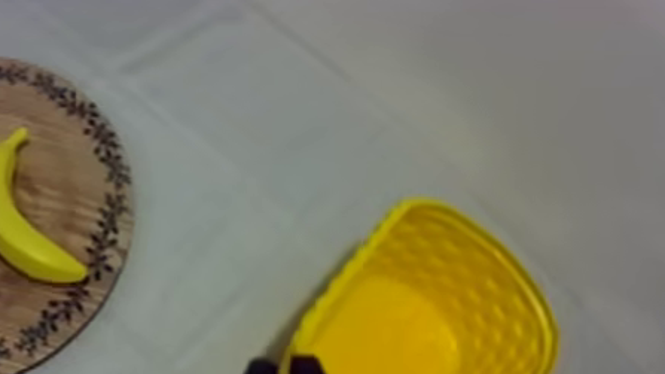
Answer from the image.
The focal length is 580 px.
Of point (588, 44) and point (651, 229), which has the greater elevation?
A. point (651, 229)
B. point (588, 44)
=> B
